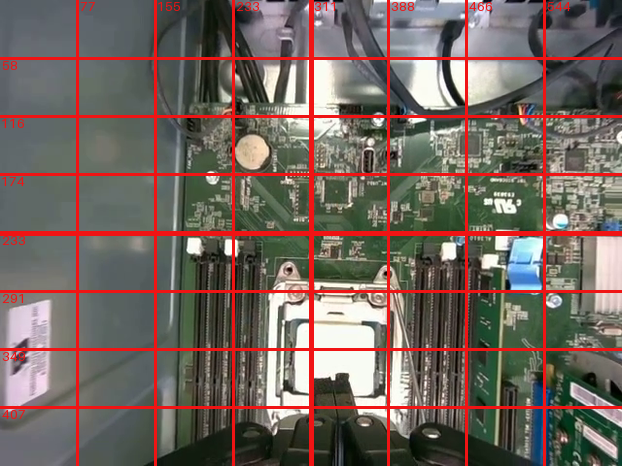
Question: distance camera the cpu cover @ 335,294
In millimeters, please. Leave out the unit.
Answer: 213

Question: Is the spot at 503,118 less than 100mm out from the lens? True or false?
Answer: false

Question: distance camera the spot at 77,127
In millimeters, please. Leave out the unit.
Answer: 133

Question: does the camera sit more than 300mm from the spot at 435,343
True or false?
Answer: false

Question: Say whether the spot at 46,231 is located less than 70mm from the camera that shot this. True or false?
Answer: false

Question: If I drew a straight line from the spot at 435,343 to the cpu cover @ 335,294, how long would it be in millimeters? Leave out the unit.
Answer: 61

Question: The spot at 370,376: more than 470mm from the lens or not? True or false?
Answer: false

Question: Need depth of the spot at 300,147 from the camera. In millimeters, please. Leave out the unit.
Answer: 222

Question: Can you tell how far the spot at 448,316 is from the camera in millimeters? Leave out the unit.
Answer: 212

